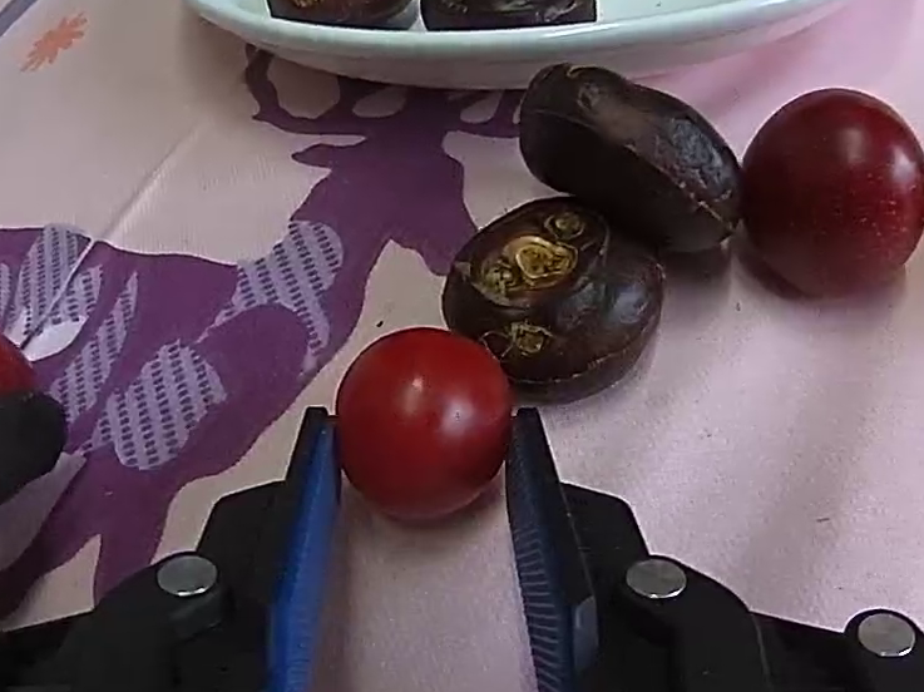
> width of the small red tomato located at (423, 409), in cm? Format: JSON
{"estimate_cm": 2.7}
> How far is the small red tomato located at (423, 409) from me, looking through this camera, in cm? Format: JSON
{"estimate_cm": 11.2}
